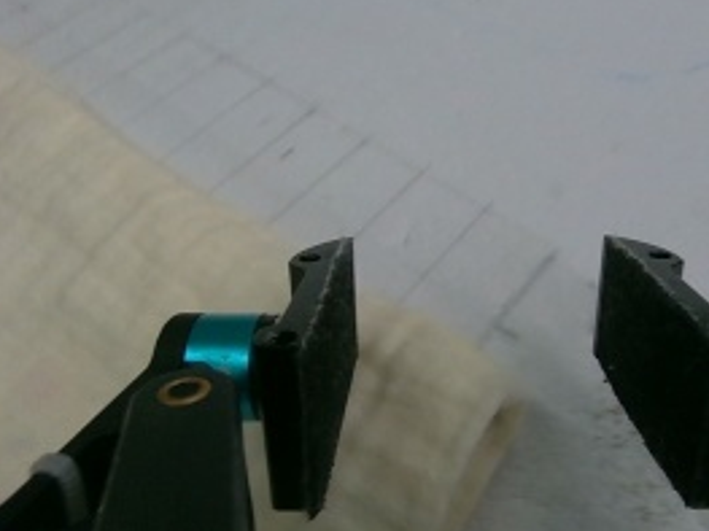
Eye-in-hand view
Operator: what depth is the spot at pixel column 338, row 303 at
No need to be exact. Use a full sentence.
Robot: The camera is separated from the spot at pixel column 338, row 303 by 89 mm.
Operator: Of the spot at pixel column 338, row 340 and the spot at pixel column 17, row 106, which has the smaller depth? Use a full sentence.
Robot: Of the two, the spot at pixel column 338, row 340 and the spot at pixel column 17, row 106, the one nearest the camera is the spot at pixel column 338, row 340.
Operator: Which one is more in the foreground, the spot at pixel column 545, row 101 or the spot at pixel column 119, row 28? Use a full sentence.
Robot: In this photo, of the spot at pixel column 545, row 101 and the spot at pixel column 119, row 28, the one closer to the camera is the spot at pixel column 545, row 101.
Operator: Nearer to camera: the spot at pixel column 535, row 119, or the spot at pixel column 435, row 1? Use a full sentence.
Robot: Of the spot at pixel column 535, row 119 and the spot at pixel column 435, row 1, the shallower in depth is the spot at pixel column 535, row 119.
